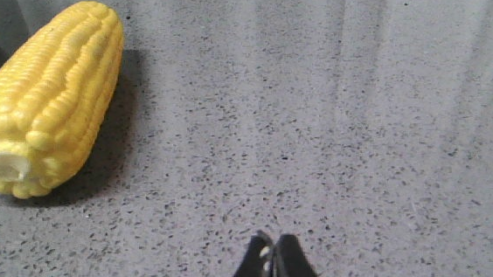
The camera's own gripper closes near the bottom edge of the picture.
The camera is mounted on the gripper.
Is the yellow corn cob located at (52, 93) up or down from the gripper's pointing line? up
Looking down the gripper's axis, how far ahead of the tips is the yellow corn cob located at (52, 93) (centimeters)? roughly 7.7cm
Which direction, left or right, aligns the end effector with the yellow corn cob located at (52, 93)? left
